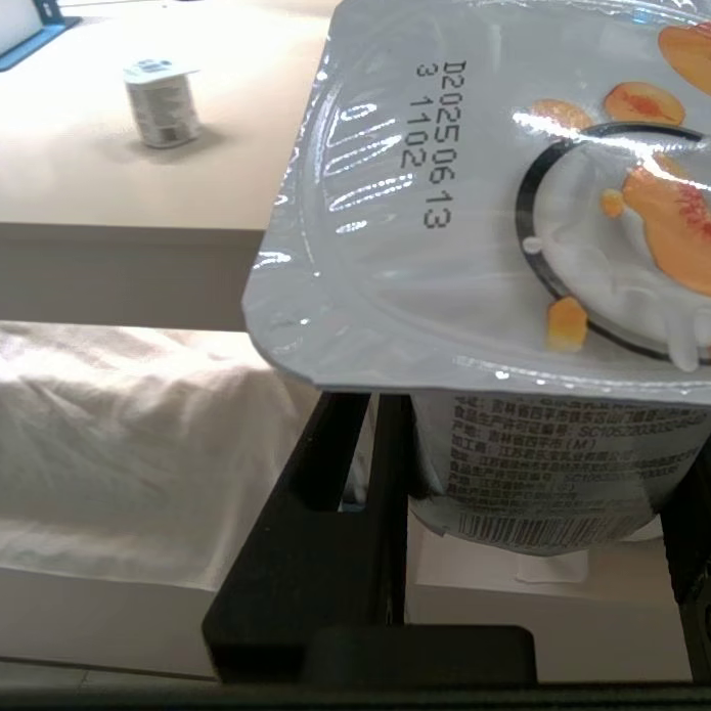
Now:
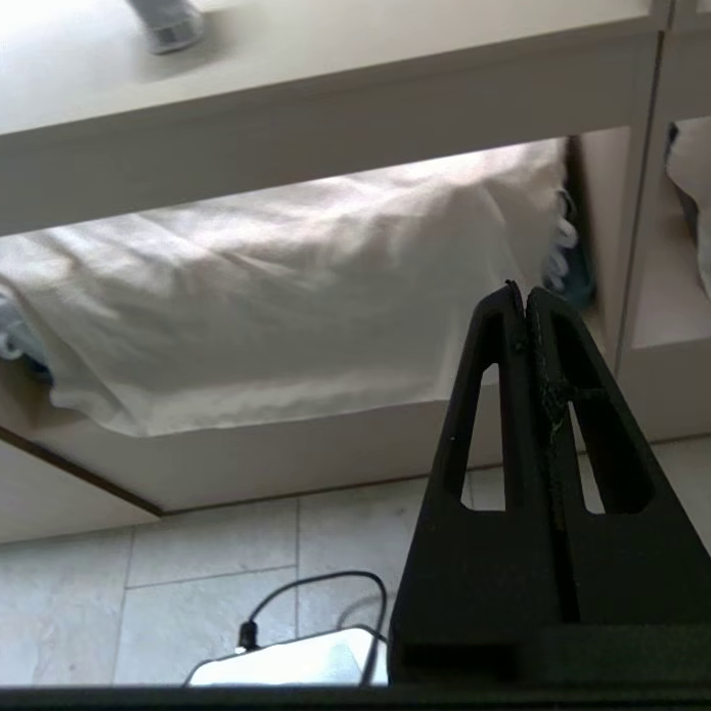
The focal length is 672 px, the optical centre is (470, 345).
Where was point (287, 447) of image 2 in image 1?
[60, 605]
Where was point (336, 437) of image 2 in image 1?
[109, 606]
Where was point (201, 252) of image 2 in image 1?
[11, 377]
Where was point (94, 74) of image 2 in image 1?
out of view
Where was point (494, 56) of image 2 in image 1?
[170, 239]
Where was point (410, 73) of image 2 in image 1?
[93, 237]
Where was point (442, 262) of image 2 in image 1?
[229, 441]
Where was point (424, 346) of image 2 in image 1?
[201, 526]
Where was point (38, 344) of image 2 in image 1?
out of view
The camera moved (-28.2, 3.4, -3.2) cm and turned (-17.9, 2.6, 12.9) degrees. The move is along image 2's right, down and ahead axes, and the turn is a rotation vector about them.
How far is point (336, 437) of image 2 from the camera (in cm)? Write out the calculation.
Match in image 1: (109, 606)
Lens distortion: small
Without the rotation = (109, 606) rotated by (17.9, -2.6, -12.9) degrees = (142, 460)
Shift in x = 142 − 336 = -194 px
Pixels from centre = 142 − 470 = -328 px
Depth = (focal length × move right − pixels from centre × move ahead) ÷ shift = (672 × (-28.2) − (-328) × (-3.2)) ÷ (-194) = (-18950.4 − 1049.6) ÷ (-194) = -20000 ÷ (-194) = 103.1 cm
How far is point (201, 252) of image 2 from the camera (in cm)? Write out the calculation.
Match in image 1: (11, 377)
Lens distortion: small
Without the rotation = (11, 377) rotated by (17.9, -2.6, -12.9) degrees = (-44, 274)
Shift in x = -44 − 201 = -245 px
Pixels from centre = -44 − 470 = -514 px
Depth = (focal length × move right − pixels from centre × move ahead) ÷ shift = (672 × (-28.2) − (-514) × (-3.2)) ÷ (-245) = (-18950.4 − 1644.8) ÷ (-245) = -20595.2 ÷ (-245) = 84.1 cm
